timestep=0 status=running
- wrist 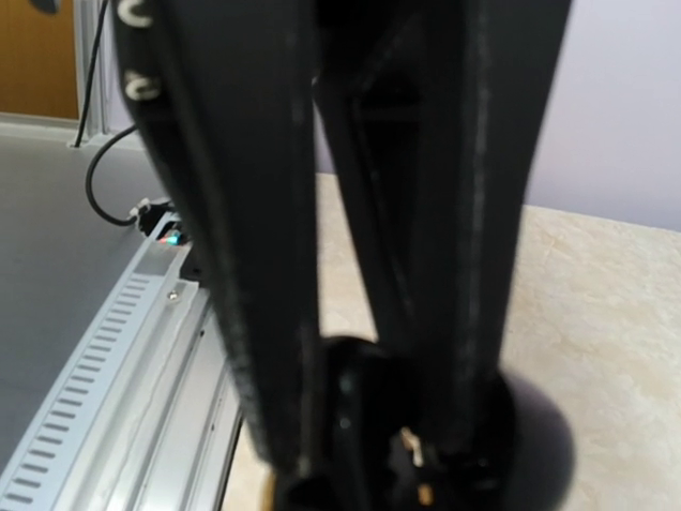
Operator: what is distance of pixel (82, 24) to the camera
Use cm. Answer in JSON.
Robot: {"estimate_cm": 61.1}
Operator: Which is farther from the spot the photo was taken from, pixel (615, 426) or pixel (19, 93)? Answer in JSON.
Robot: {"estimate": "pixel (19, 93)"}
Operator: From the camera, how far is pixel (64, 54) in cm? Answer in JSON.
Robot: {"estimate_cm": 101.5}
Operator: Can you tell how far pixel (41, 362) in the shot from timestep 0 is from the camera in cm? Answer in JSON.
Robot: {"estimate_cm": 35.8}
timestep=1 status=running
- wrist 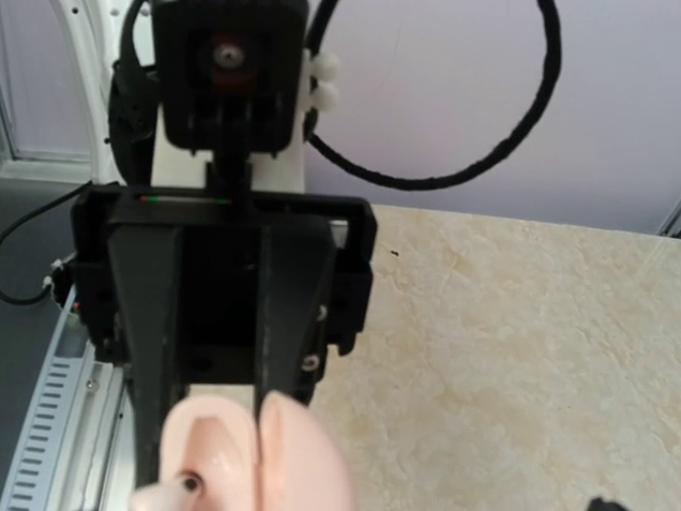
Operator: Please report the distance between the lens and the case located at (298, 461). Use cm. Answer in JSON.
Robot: {"estimate_cm": 10.0}
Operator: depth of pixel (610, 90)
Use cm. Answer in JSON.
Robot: {"estimate_cm": 65.5}
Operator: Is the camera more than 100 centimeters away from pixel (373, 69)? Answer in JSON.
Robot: {"estimate": false}
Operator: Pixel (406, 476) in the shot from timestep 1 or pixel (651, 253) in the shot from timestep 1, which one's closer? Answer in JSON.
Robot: {"estimate": "pixel (406, 476) in the shot from timestep 1"}
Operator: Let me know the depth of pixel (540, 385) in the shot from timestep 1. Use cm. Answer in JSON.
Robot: {"estimate_cm": 55.3}
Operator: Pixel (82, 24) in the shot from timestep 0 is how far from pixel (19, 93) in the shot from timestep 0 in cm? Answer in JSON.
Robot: {"estimate_cm": 60.6}
